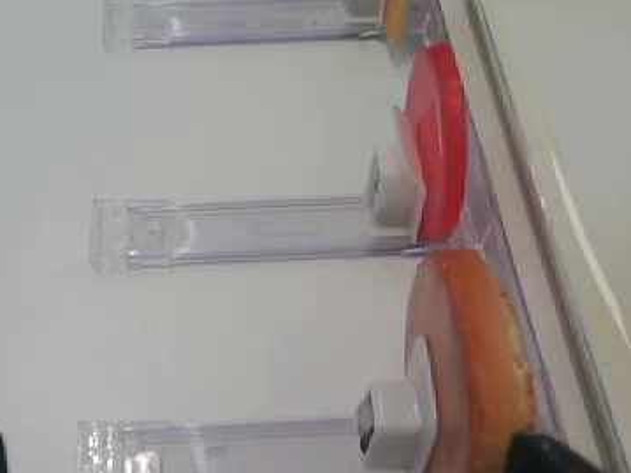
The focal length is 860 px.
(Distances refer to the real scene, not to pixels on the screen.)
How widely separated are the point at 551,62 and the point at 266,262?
0.204m

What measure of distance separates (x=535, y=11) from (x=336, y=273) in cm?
21.9

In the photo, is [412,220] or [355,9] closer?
[412,220]

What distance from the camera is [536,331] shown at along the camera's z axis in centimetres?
37.0

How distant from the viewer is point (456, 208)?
13.71 inches

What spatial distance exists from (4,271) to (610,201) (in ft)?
0.920

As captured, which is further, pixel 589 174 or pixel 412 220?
pixel 589 174

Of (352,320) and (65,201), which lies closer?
(352,320)

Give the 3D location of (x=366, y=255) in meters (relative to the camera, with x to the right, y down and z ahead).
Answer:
(0.023, 0.009, 0.389)

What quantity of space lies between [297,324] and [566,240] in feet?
0.431

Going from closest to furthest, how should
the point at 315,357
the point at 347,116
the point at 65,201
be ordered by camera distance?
the point at 315,357 < the point at 65,201 < the point at 347,116

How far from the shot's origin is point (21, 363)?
344mm

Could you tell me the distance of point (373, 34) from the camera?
0.480 metres

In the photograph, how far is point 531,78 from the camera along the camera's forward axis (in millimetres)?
469

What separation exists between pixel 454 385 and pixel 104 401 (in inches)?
5.77

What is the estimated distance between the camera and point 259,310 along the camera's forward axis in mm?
367

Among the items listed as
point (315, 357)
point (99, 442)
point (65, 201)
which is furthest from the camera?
point (65, 201)

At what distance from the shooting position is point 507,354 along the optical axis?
250 mm

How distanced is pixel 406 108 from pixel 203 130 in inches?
4.13

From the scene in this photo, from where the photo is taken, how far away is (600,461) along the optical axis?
1.106 feet

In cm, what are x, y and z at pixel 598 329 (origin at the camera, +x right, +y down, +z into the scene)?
(11.9, 4.0, 37.4)

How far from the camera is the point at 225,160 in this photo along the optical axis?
420 mm

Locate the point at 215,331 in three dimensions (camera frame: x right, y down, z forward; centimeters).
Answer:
(-4.2, 4.0, 35.9)
